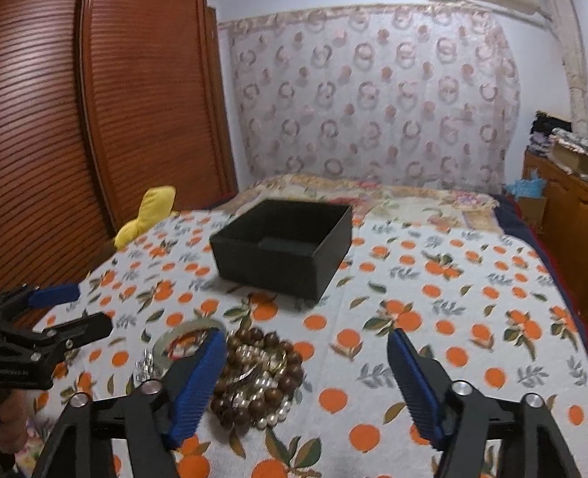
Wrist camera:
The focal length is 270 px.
the spot at pixel column 450, row 303 or the spot at pixel column 428, row 144 nearer to camera
A. the spot at pixel column 450, row 303
B. the spot at pixel column 428, row 144

A.

Estimate the camera's range to the spot at pixel column 289, row 125.
A. 7 ft
B. 3 ft

A.

What's the z-distance of the spot at pixel column 360, row 126 from the camera?
A. 6 ft
B. 1 ft
C. 3 ft
D. 2 ft

A.

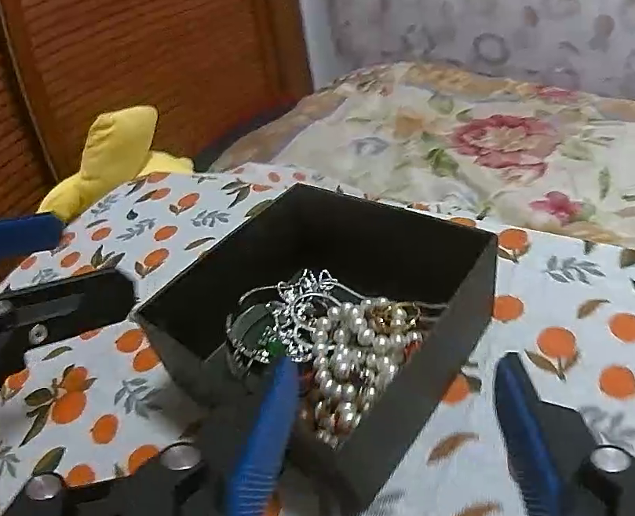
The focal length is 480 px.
the spot at pixel column 349, row 150 or the spot at pixel column 312, row 380 nearer to camera
A. the spot at pixel column 349, row 150
B. the spot at pixel column 312, row 380

B.

Estimate the camera's range to the spot at pixel column 286, row 122.
A. 2 ft
B. 4 ft
C. 7 ft
D. 13 ft

B.

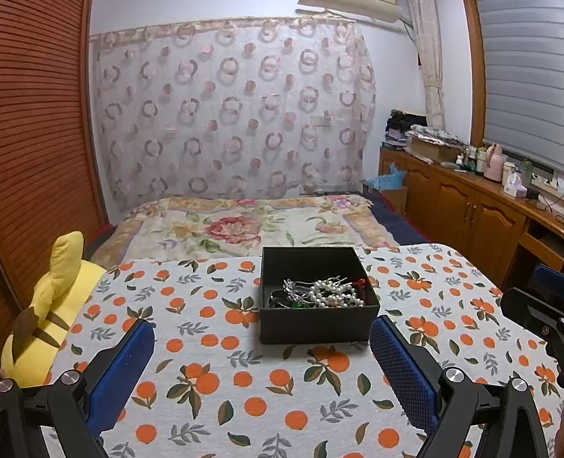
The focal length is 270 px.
the spot at pixel column 327, row 268 or the spot at pixel column 324, row 149 nearer to camera
A. the spot at pixel column 327, row 268
B. the spot at pixel column 324, row 149

A.

Estimate the camera's range to the spot at pixel column 85, row 246.

3 ft

